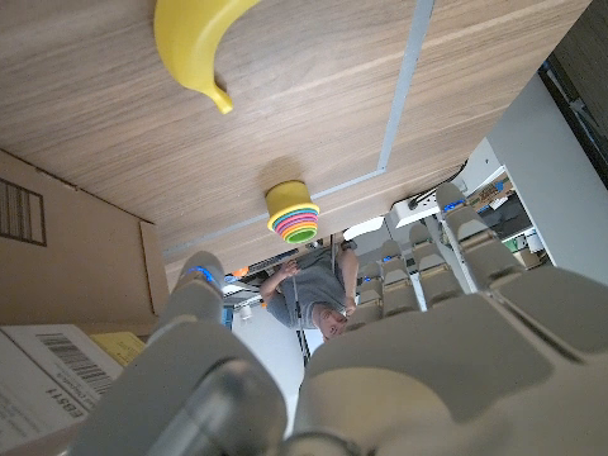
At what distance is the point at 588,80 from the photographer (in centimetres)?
133.9

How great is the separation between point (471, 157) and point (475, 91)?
1532mm

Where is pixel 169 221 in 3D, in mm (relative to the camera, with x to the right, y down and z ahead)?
(-194, -8, 434)

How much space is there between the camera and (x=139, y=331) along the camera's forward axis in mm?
312

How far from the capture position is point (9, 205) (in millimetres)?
240

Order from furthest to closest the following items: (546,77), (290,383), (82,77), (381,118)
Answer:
(290,383) > (546,77) > (381,118) > (82,77)

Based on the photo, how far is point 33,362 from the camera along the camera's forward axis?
0.626ft

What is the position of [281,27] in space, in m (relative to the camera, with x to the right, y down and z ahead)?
(-0.016, -0.141, 0.226)

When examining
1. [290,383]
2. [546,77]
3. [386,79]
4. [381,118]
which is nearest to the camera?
[386,79]

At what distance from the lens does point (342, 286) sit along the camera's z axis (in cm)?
167.5

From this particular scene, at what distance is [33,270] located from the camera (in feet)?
0.788

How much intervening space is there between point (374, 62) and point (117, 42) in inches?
8.30

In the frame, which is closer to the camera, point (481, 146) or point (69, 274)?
point (69, 274)

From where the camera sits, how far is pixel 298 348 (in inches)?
92.87

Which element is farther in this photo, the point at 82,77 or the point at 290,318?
the point at 290,318

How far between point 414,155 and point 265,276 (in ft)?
4.896

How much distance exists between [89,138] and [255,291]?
1.766m

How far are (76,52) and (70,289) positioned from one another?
17.4 cm

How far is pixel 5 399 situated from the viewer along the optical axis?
0.518 ft

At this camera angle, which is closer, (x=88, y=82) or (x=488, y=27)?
(x=88, y=82)

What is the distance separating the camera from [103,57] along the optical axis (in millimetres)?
212

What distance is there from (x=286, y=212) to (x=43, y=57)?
0.267m

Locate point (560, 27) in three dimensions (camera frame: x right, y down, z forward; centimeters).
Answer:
(30.2, -21.6, 31.0)
